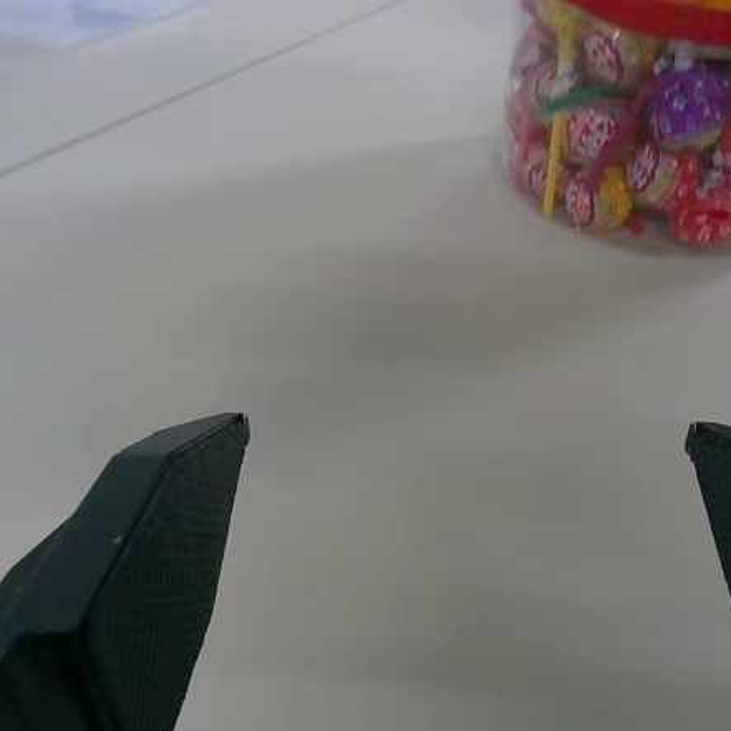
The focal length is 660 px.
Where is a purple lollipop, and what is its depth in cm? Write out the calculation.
Position in the image: (693, 98)
Edges: (648, 108), (728, 108)
Span in pixels = 728 − 648 = 80 px
True span ≈ 2.4 cm
Distance from the camera = focal length × true span ÷ span in pixels = 660 × 2.4 ÷ 80 = 19.8 cm
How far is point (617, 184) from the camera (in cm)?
22.9
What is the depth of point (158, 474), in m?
0.071
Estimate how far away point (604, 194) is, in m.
0.233
